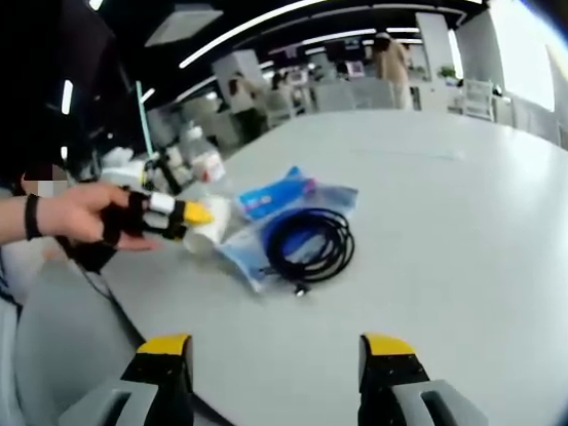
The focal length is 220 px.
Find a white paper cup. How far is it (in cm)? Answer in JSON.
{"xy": [202, 237], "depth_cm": 30.2}
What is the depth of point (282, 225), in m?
0.297
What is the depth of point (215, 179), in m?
0.413
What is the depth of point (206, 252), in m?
0.338
